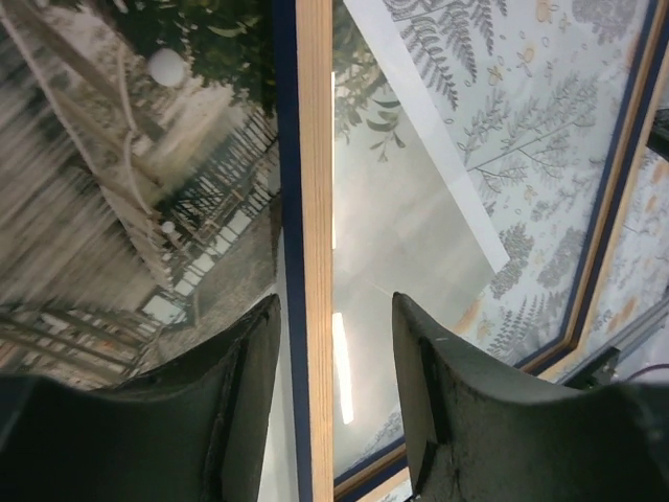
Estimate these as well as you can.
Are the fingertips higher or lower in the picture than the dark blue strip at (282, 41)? lower
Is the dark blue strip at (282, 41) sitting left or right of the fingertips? left
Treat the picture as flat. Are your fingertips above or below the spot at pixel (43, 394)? above
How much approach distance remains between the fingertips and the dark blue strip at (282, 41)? 0.07 meters
